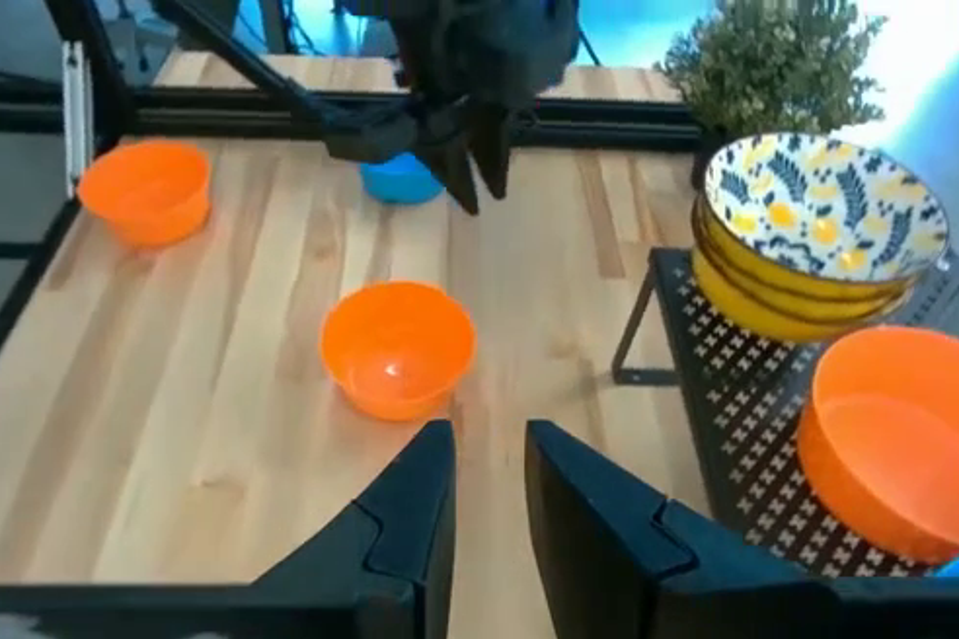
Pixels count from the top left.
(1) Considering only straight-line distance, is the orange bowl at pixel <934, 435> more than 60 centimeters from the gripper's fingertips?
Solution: No
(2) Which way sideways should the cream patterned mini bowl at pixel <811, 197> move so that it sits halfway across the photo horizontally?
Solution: Left
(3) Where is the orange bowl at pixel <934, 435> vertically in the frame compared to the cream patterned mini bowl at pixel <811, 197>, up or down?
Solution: Down
